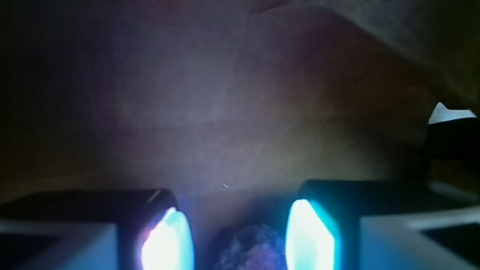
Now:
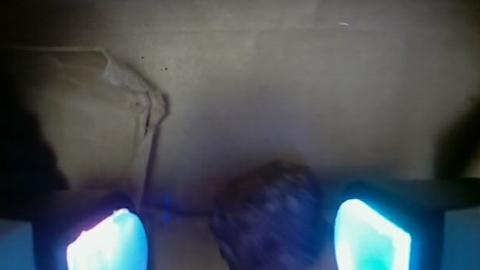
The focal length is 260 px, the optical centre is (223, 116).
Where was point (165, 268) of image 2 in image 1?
out of view
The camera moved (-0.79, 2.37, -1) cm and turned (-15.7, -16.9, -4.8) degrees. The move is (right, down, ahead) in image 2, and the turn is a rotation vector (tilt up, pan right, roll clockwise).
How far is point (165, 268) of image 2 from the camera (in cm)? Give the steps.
Same point in image 1: out of view, so can't triangulate
Depth by eye ≈ 9.0 cm
